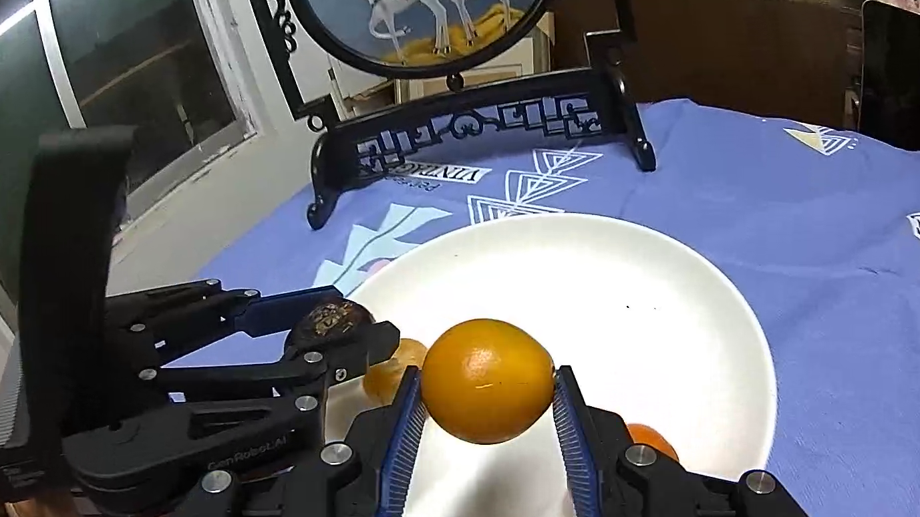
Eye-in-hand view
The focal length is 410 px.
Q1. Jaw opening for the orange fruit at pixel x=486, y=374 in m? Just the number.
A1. 0.035

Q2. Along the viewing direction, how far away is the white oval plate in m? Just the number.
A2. 0.215

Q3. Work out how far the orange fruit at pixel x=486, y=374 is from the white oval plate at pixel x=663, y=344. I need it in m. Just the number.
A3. 0.150

